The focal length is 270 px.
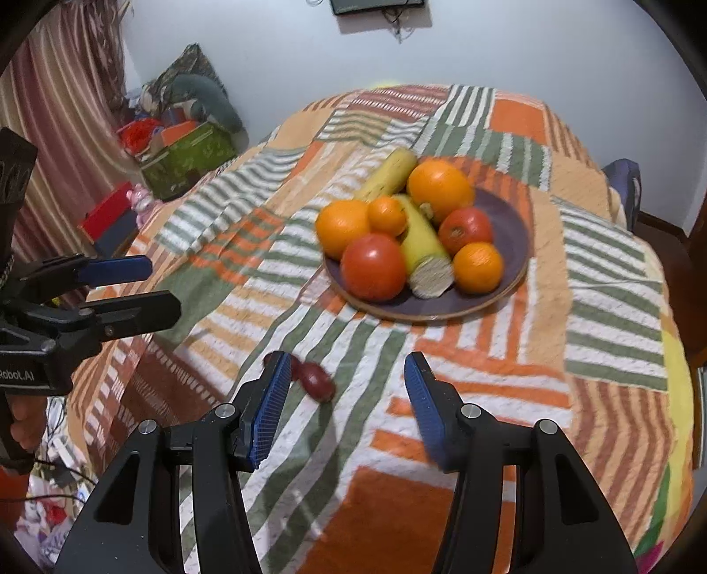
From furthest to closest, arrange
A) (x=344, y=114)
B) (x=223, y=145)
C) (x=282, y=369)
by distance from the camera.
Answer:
(x=223, y=145)
(x=344, y=114)
(x=282, y=369)

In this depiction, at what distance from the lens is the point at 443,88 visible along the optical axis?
1.518 ft

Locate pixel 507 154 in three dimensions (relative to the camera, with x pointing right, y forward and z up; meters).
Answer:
(0.238, 0.311, 0.203)

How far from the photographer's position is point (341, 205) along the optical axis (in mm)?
231

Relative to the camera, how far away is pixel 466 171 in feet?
1.02

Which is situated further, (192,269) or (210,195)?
(210,195)

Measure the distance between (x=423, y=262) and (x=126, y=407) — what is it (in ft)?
0.89

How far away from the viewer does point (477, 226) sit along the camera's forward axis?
187mm

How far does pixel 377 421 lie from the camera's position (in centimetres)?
14.8

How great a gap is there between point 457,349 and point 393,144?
320 mm

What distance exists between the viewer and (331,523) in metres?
0.11

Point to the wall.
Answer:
(375, 55)

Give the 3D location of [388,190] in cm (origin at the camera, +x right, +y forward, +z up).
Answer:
(4.4, 26.5, 10.6)

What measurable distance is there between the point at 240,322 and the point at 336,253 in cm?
10.4

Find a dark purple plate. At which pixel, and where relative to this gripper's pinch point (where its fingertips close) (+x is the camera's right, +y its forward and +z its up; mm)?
(515, 223), offset (154, 81, 101)

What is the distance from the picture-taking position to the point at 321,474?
13.1cm

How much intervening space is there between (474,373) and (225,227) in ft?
1.12

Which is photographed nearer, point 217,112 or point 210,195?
point 210,195

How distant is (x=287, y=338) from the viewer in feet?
0.67
